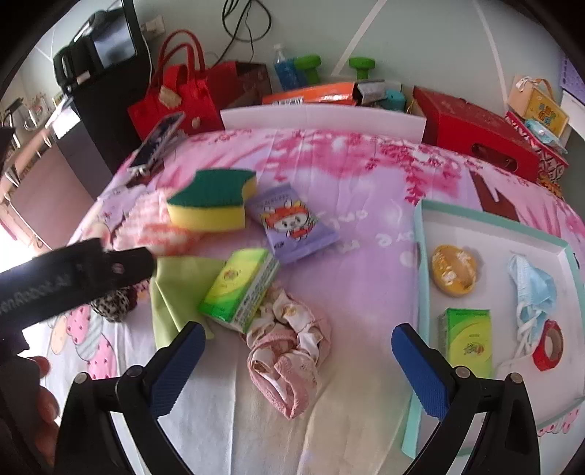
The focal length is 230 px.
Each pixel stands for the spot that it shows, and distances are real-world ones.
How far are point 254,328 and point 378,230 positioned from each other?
15.1 centimetres

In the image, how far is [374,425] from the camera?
12.3cm

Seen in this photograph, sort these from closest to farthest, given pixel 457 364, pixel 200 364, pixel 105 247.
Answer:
pixel 457 364 < pixel 200 364 < pixel 105 247

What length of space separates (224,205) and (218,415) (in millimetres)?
172

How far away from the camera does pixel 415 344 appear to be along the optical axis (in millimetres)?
83

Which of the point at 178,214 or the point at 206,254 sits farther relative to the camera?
the point at 206,254

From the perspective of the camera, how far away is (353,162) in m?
0.281

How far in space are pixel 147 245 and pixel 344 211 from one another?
0.201 metres

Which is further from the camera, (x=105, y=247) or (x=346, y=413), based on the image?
(x=105, y=247)

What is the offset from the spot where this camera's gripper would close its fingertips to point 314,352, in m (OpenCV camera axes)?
(0.011, 0.026, 0.010)

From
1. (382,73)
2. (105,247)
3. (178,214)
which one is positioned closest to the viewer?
(178,214)

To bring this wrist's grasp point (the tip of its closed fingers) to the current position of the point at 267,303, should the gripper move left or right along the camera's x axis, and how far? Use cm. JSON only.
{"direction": "left", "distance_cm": 2.3}

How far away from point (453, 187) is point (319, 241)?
218 mm

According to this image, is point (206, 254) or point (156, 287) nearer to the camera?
point (156, 287)

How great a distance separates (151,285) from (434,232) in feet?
0.937

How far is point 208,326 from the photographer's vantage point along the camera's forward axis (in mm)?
169

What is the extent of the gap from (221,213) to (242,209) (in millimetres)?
20

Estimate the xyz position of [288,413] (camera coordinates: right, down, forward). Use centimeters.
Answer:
(-0.5, 9.2, 11.0)

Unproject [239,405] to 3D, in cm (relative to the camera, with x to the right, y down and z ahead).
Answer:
(-4.3, 11.1, 14.0)

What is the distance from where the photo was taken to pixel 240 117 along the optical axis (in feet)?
1.258

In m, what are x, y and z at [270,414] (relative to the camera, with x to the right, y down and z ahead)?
(-0.019, 0.115, 0.135)

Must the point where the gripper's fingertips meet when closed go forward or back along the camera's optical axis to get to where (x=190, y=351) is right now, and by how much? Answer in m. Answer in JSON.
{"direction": "back", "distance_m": 0.042}

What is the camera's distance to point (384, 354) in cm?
15.2

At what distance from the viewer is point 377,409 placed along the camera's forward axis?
0.129m

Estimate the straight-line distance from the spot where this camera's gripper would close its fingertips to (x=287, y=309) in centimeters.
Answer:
3.0

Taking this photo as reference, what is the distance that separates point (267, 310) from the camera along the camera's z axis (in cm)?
16.0

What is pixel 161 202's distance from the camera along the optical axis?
0.236m
